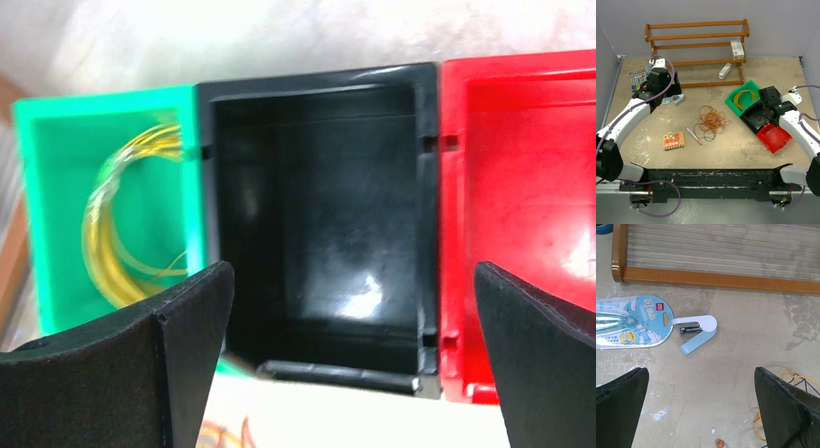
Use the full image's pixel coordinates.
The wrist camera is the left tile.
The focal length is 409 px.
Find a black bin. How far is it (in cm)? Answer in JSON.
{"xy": [317, 185], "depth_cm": 27.4}
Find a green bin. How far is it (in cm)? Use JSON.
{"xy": [55, 167], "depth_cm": 24.4}
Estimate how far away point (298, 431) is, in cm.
30.2
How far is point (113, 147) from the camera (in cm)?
27.0
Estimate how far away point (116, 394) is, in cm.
7.7
